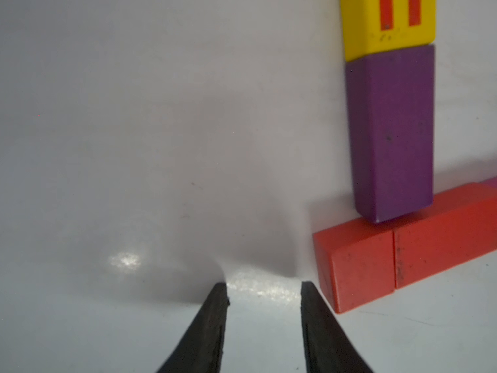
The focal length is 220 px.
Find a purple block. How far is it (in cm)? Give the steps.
Location: (391, 78)
Edge pixels: (389, 51), (400, 215)
Span in pixels = √((400 - 389)² + (215 - 51)²) = 164 px
Actual span ≈ 5.8 cm
Depth = focal length × actual span / span in pixels = 220 × 5.8 / 164 = 7.8 cm
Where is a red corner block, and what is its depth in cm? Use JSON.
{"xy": [354, 247], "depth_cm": 8.8}
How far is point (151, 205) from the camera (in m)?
0.082
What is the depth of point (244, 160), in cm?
8.6
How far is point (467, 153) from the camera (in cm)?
10.8
